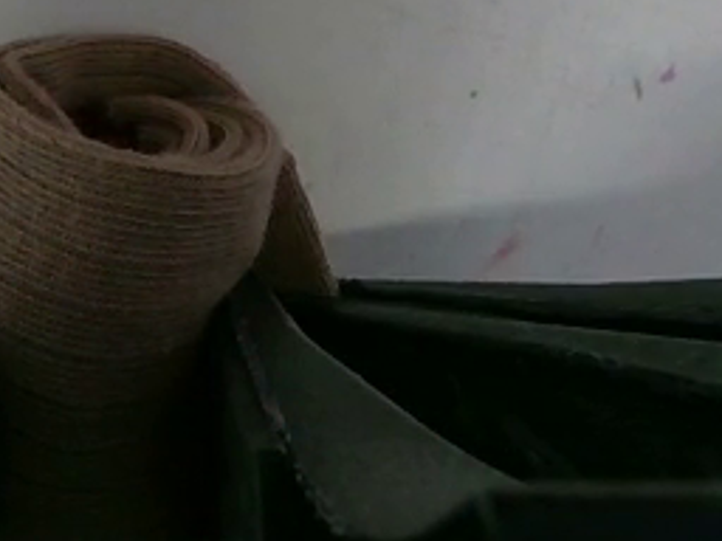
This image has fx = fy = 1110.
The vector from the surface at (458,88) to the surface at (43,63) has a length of 0.075 m.
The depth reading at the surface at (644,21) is 0.196 m.
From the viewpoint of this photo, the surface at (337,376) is 0.101 m away.
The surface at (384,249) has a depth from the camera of 0.187 m.
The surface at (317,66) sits 0.167 m from the camera.
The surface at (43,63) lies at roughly 0.129 m from the camera.
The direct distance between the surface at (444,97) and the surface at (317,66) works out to 0.024 m.
